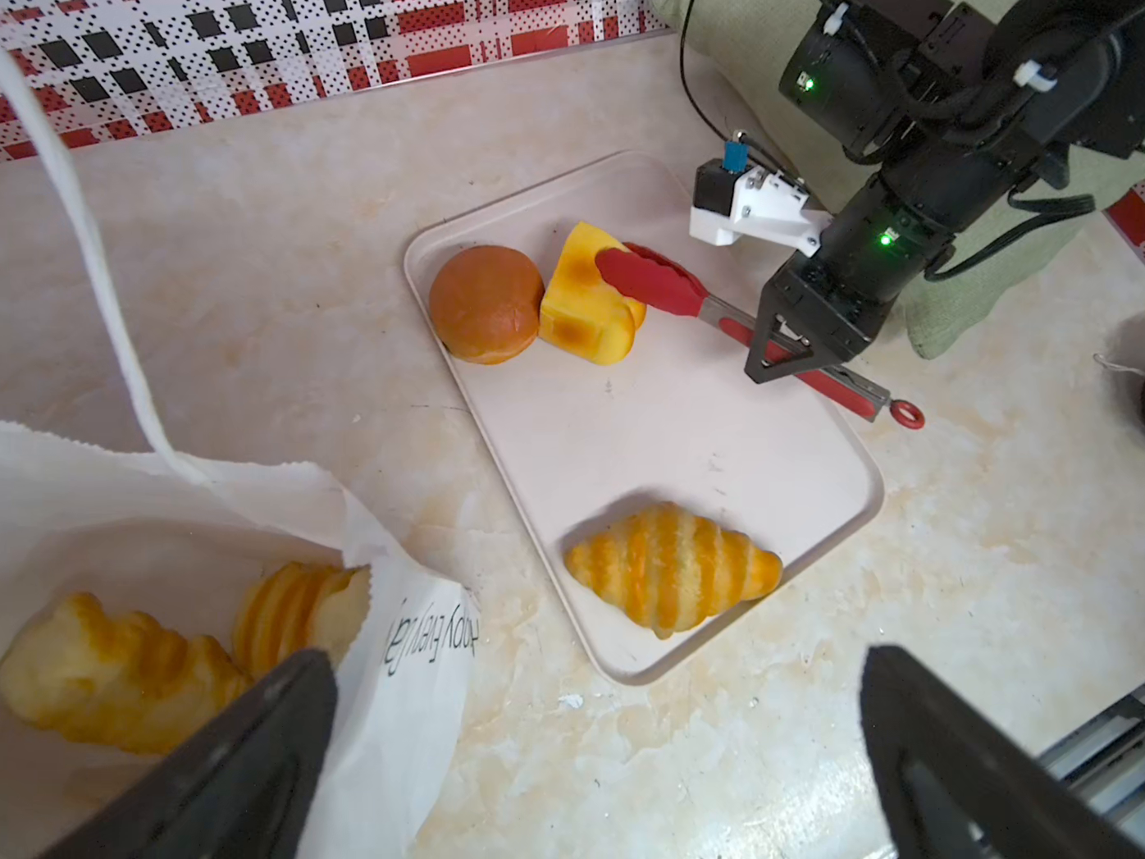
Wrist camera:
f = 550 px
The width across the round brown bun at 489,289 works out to 86mm.
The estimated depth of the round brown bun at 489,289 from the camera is 429mm.
